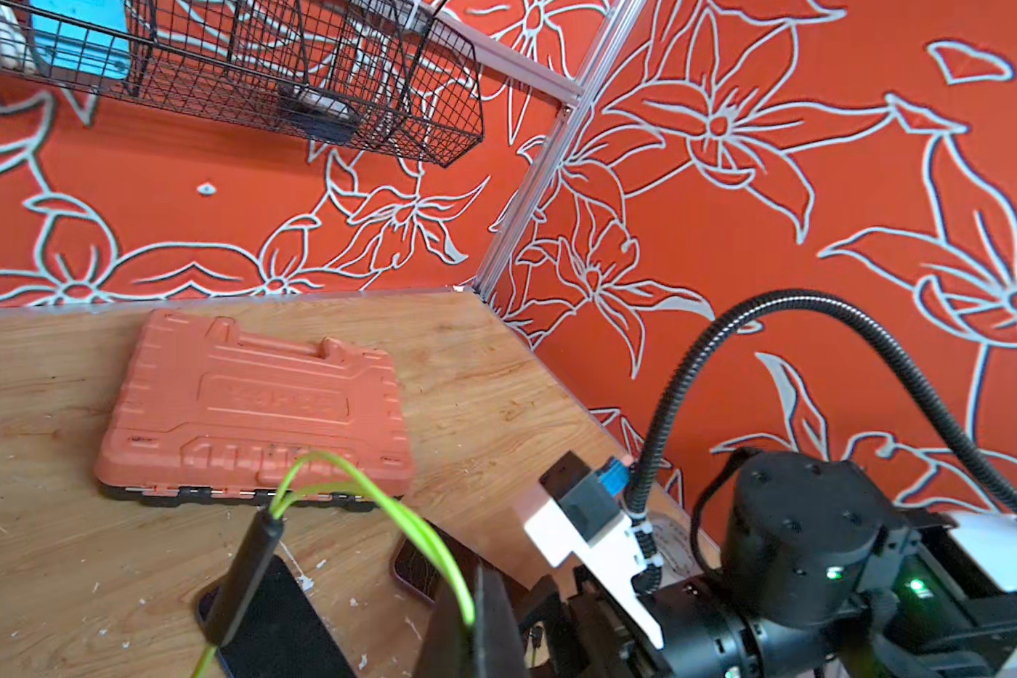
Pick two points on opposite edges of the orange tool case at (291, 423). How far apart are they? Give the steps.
True size ≈ 26.4 cm
Endpoints: (116, 401), (408, 438)
Apparent size = sqrt((408 - 116)^2 + (438 - 401)^2) = 294 px
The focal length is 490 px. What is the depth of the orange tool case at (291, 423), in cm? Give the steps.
Depth = focal length * true size / apparent size = 490 * 26.4 / 294 = 44.0 cm
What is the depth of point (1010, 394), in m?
0.562
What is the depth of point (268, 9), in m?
0.494
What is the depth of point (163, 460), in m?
0.388
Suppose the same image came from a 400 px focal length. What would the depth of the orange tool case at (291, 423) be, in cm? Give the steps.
Depth = focal length * true size / apparent size = 400 * 26.4 / 294 = 35.9 cm
